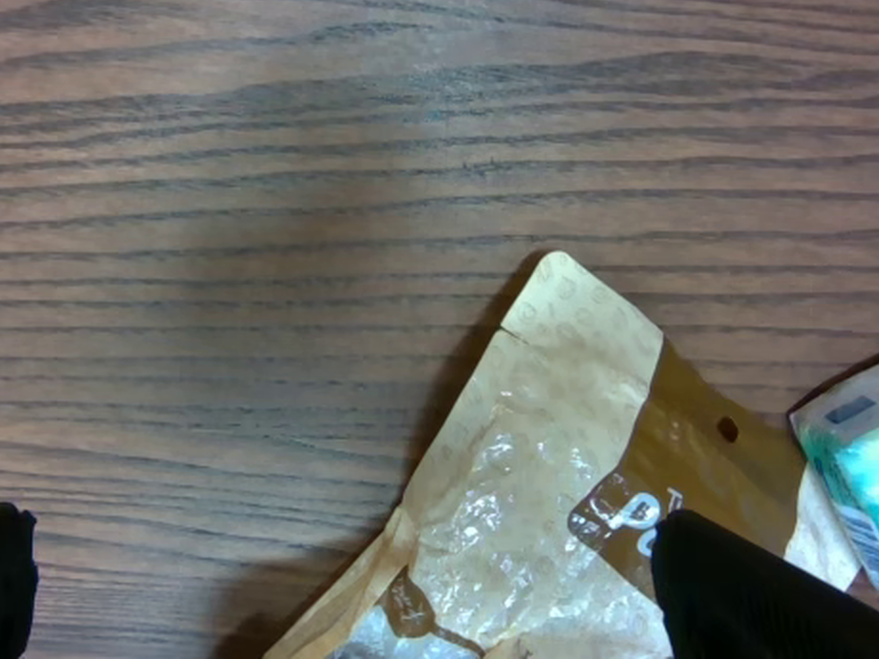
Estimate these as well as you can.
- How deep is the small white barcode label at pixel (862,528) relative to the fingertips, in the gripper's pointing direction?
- 3 inches along the approach axis.
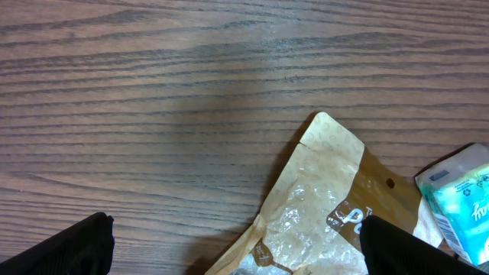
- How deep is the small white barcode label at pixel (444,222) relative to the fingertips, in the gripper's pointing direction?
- 3 inches along the approach axis.
